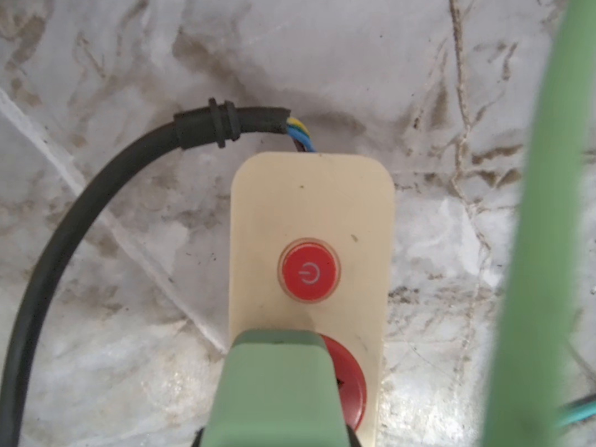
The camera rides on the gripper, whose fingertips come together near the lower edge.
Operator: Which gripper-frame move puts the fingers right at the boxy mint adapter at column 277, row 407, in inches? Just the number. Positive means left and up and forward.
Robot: [0.0, 1.1, -0.5]
